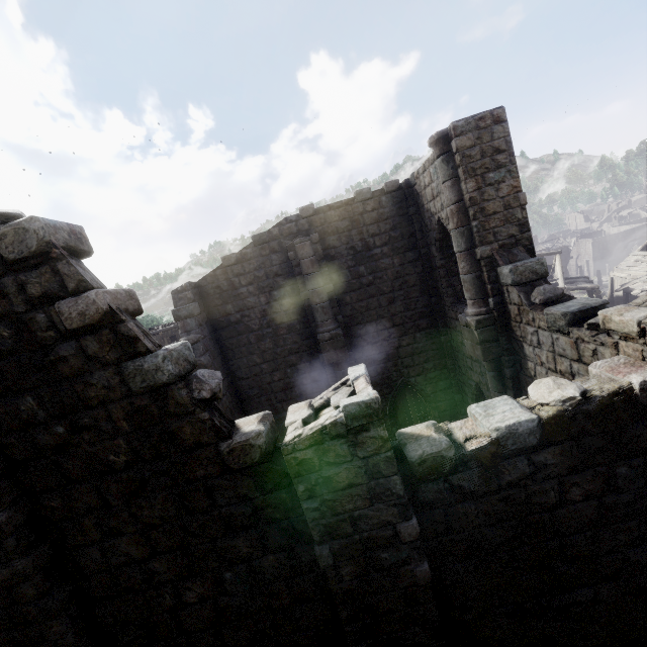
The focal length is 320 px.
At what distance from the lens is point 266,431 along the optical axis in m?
4.50

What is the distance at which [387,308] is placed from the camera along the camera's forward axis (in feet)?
44.2

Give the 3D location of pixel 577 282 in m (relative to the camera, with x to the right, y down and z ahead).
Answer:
(24.43, -3.93, 31.08)

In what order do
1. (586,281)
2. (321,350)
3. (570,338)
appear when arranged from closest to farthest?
1. (570,338)
2. (321,350)
3. (586,281)

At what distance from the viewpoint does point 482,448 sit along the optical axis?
14.2 feet

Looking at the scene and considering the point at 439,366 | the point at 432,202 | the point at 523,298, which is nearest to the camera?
the point at 523,298

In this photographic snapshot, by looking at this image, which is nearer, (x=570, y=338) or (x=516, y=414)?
(x=516, y=414)

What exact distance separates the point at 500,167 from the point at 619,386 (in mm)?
5873

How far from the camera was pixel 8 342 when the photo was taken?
4.07m

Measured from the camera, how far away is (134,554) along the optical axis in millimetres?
4652

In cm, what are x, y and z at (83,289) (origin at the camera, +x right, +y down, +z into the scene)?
(-295, -42, 397)

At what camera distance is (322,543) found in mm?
4188

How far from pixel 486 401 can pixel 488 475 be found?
1053 mm

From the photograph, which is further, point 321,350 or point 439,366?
point 439,366

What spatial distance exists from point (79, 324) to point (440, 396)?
43.8 feet

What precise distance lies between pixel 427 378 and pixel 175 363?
38.7 ft

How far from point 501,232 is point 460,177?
67.0 inches

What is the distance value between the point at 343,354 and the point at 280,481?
8698mm

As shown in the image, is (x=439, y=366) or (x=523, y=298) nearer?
(x=523, y=298)

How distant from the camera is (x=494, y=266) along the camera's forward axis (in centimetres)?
816

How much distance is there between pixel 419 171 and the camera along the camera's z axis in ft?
36.6

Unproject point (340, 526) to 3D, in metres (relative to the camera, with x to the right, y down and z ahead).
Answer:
(0.21, 2.59, 4.14)

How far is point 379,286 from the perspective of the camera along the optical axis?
525 inches
